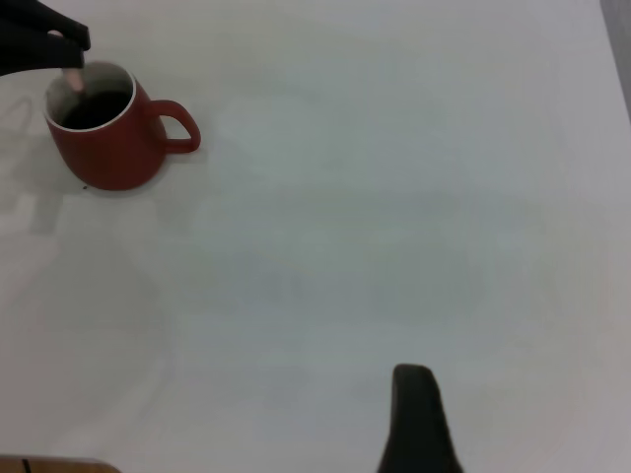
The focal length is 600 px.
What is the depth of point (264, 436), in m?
0.453
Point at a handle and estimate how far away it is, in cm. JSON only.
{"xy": [172, 108], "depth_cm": 53.4}
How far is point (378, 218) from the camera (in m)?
0.546
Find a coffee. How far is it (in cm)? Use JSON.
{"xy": [95, 110], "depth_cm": 55.4}
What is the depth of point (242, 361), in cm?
48.2
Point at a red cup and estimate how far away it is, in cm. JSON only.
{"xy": [116, 155], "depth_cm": 52.3}
